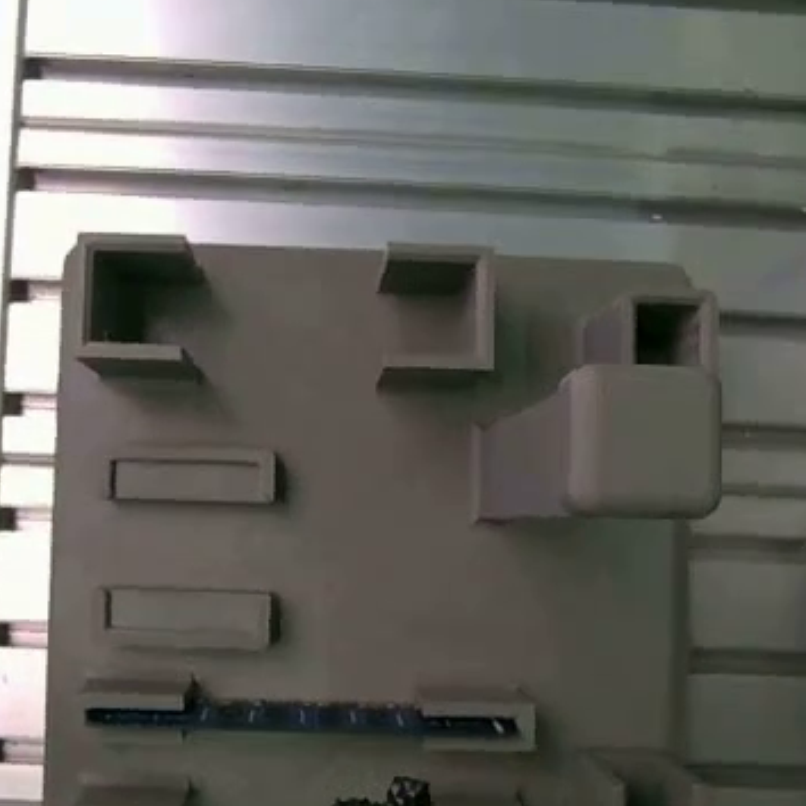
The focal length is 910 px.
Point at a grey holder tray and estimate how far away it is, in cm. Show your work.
Location: (329, 586)
Opposite edges: (55, 546), (681, 569)
Span in pixels = sqrt((681 - 55)^2 + (569 - 546)^2) = 626 px
Actual span: about 21.4 cm
Depth = focal length * actual span / span in pixels = 910 * 21.4 / 626 = 31.1 cm
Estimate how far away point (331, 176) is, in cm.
31.8
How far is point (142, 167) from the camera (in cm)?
31.7
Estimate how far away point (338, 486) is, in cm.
30.6
